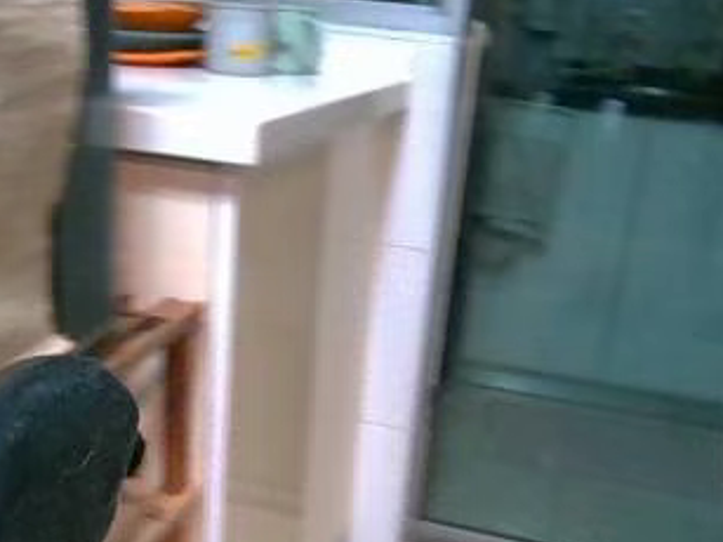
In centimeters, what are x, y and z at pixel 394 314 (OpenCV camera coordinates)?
(4.3, 5.8, 125.1)

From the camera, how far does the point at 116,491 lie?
99 millimetres

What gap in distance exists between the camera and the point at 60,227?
0.60 m

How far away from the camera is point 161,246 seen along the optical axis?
809mm

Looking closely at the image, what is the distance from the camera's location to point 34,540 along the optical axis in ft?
0.24

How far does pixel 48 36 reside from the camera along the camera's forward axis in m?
0.53

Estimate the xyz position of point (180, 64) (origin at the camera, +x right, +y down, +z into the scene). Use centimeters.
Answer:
(-20.6, -23.3, 108.6)

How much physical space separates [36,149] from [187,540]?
1.454 feet

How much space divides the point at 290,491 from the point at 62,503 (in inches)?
38.43

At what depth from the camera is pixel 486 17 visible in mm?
1276

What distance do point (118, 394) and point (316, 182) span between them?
2.830 feet

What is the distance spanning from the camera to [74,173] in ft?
1.98

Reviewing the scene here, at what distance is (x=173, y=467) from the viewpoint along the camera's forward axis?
829 mm

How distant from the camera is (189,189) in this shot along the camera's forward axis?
0.79 m

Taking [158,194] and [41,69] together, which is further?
[158,194]

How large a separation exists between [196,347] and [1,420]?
0.75 metres

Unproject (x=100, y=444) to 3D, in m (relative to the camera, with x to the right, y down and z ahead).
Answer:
(-0.025, 0.016, 0.089)

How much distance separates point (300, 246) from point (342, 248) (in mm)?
131
